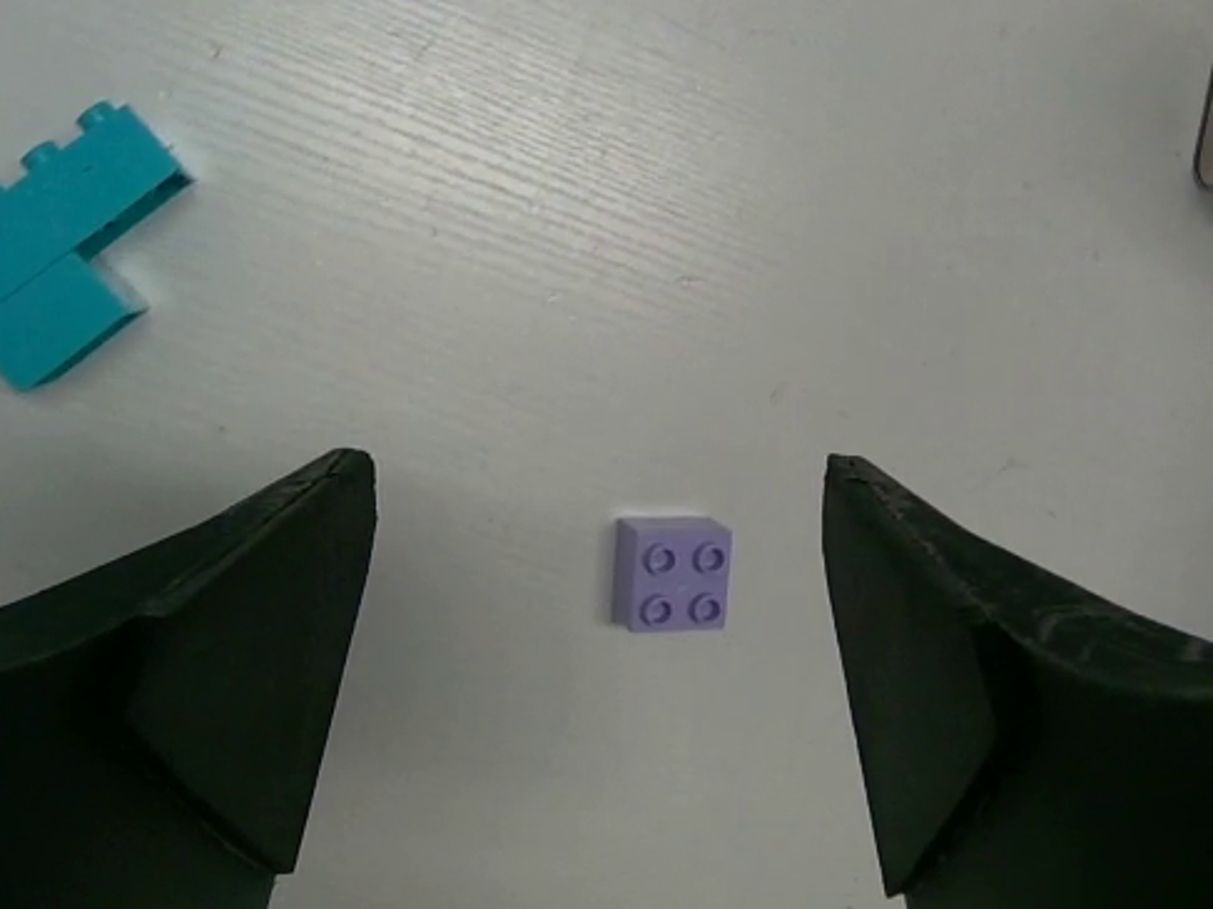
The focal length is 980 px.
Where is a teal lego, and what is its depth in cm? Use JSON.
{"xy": [13, 275], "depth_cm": 22.9}
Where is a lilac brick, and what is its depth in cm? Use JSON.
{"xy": [673, 561], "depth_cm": 29.5}
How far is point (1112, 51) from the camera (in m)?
0.357
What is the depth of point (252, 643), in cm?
10.4
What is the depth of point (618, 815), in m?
0.320
